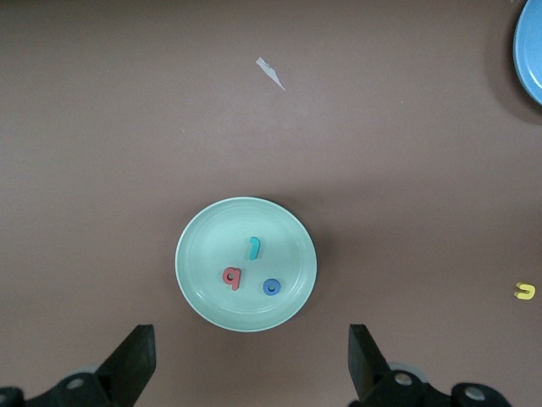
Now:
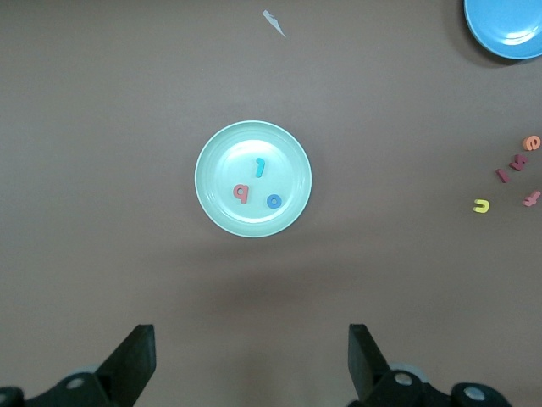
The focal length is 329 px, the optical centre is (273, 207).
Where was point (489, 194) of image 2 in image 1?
[534, 277]
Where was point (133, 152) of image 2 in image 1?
[102, 229]
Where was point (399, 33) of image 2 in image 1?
[427, 84]
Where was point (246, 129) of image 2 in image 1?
[236, 204]
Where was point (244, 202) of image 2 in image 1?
[235, 288]
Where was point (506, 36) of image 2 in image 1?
out of view
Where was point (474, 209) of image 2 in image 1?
[516, 294]
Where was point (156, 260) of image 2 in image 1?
hidden
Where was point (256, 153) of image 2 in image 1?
[249, 231]
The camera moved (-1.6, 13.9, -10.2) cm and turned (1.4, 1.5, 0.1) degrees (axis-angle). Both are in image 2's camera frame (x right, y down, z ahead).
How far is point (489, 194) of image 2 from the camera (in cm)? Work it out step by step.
Same point in image 1: (534, 277)
Lens distortion: small
Corrected for the turn = (534, 277) rotated by (-1.4, -1.5, -0.1) degrees = (522, 284)
Disparity in y = 284 − 194 = 90 px
Pixels from centre = 284 − 207 = 77 px
Depth = (focal length × move down − pixels from centre × move ahead) ÷ disparity = (329 × 13.9 − 77 × (-10.2)) ÷ 90 = (4573.1 − (-785.4)) ÷ 90 = 5358.5 ÷ 90 = 59.5 cm
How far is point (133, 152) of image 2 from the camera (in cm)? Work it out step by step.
Same point in image 1: (102, 229)
Lens distortion: small
Corrected for the turn = (102, 229) rotated by (-1.4, -1.5, -0.1) degrees = (91, 238)
Disparity in y = 238 − 152 = 86 px
Pixels from centre = 238 − 207 = 31 px
Depth = (focal length × move down − pixels from centre × move ahead) ÷ disparity = (329 × 13.9 − 31 × (-10.2)) ÷ 86 = (4573.1 − (-316.2)) ÷ 86 = 4889.3 ÷ 86 = 56.9 cm
